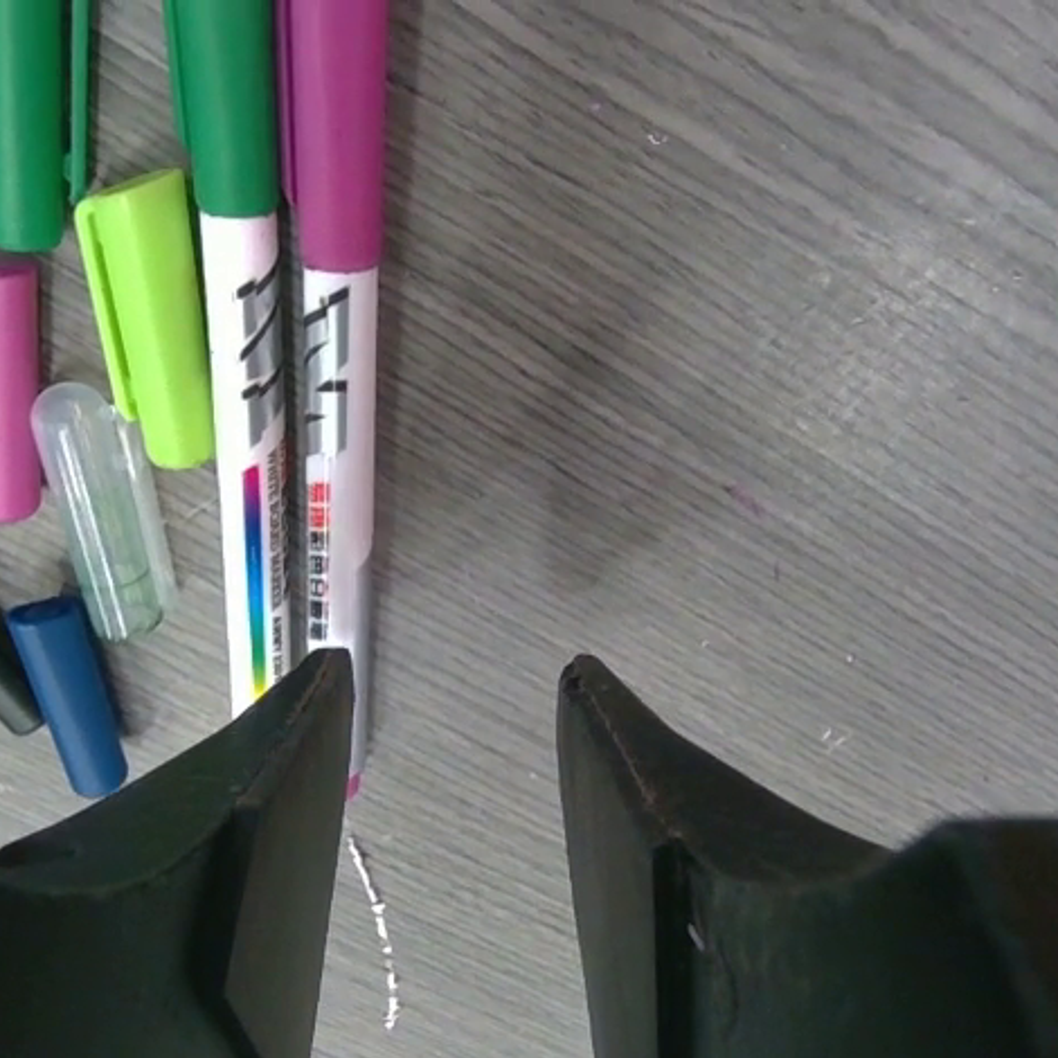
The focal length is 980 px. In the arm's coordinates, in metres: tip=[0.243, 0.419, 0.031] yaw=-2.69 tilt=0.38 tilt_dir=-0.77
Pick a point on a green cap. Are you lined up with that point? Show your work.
Green cap: pixel (131, 219)
Spot straight below the gripper: (463, 609)
Error right in the picture ≈ -0.042 m
Error up in the picture ≈ 0.065 m
Picture right, in the arm's axes = (cos(yaw), sin(yaw)) = (cos(-2.69), sin(-2.69)) = (-0.900, -0.436)
Picture up, in the arm's axes = (-sin(yaw), cos(yaw)) = (0.436, -0.900)
Move = error right × picture right + error up × picture up = -0.042 × (-0.900, -0.436) + 0.065 × (0.436, -0.900) = (0.066, -0.040) m
New position = tip + move = (0.243, 0.419) + (0.066, -0.040) = (0.309, 0.379) m
Distance to move = √(0.066² + (-0.040)²) = 0.077 m
Lined up (within 0.02 m)? 0.077 ≥ 0.02, so no
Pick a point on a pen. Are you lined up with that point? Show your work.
Pen: pixel (316, 57)
Spot straight below the gripper: (463, 609)
Error right in the picture ≈ -0.016 m
Error up in the picture ≈ 0.084 m
Picture right, in the arm's axes = (cos(yaw), sin(yaw)) = (cos(-2.69), sin(-2.69)) = (-0.900, -0.436)
Picture up, in the arm's axes = (-sin(yaw), cos(yaw)) = (0.436, -0.900)
Move = error right × picture right + error up × picture up = -0.016 × (-0.900, -0.436) + 0.084 × (0.436, -0.900) = (0.051, -0.069) m
New position = tip + move = (0.243, 0.419) + (0.051, -0.069) = (0.294, 0.350) m
Distance to move = √(0.051² + (-0.069)²) = 0.086 m
Lined up (within 0.02 m)? 0.086 ≥ 0.02, so no
